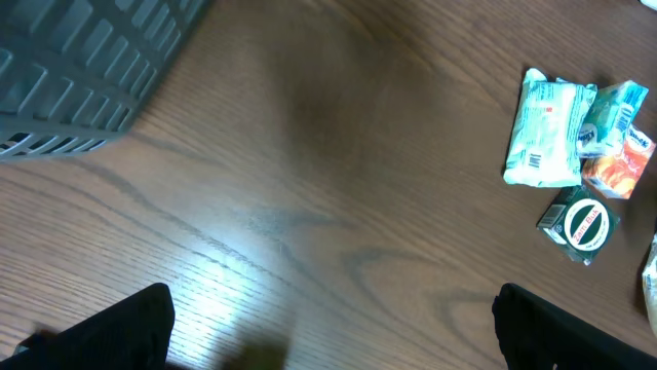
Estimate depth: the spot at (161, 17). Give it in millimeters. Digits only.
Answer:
239
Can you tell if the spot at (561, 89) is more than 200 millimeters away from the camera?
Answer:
yep
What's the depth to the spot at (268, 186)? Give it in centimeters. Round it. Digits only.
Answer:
33
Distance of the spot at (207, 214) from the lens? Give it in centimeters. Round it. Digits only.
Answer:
32
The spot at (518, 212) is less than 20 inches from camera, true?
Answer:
yep
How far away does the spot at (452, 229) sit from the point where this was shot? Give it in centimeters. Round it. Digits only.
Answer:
36
